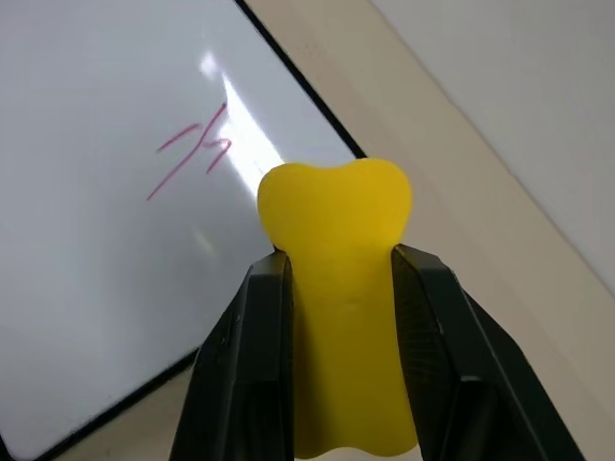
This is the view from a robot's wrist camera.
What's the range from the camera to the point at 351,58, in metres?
0.249 m

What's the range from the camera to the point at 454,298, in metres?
0.072 m

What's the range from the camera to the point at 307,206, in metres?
0.101 m

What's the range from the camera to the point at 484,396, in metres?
0.063 m

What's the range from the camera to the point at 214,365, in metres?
0.065 m

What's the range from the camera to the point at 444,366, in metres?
0.065 m

